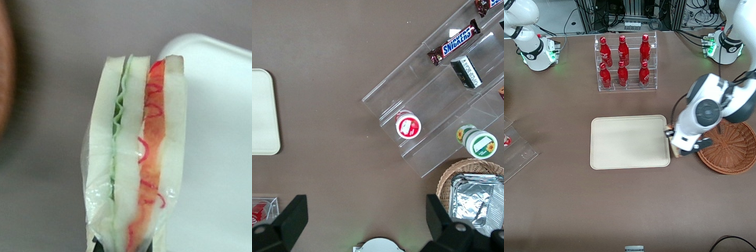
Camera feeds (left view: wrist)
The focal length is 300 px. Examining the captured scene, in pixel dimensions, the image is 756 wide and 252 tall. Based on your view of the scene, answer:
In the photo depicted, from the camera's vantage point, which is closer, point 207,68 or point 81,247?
point 207,68

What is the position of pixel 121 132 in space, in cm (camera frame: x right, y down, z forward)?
(-0.2, 0.3, 15.1)

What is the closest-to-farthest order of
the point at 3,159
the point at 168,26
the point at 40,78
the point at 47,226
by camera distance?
the point at 168,26 < the point at 40,78 < the point at 3,159 < the point at 47,226

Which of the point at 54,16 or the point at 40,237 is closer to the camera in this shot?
the point at 54,16

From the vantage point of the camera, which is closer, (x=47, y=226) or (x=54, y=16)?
(x=54, y=16)

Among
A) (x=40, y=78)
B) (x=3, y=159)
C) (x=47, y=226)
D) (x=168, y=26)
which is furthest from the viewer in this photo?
(x=47, y=226)

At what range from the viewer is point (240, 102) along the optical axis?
0.984 ft

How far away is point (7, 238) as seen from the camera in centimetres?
37.8

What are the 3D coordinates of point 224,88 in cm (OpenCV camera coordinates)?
(9.8, -3.7, 29.8)

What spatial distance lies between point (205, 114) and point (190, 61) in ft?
0.181

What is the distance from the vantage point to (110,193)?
0.454 ft

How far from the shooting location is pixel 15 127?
33.0 centimetres

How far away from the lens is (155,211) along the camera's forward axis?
5.32 inches

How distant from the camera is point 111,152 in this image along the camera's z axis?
14.7cm

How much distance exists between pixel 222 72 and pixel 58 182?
21.3 cm

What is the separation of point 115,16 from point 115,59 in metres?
0.113

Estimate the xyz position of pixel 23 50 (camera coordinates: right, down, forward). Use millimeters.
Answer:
(-98, -72, 303)

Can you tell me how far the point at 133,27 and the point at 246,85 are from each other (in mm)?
123

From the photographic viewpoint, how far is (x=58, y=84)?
31.1cm

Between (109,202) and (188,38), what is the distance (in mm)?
201

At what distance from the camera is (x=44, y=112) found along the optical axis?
322 millimetres

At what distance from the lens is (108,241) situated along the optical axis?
5.23 inches

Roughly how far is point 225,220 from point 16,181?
24.6 cm
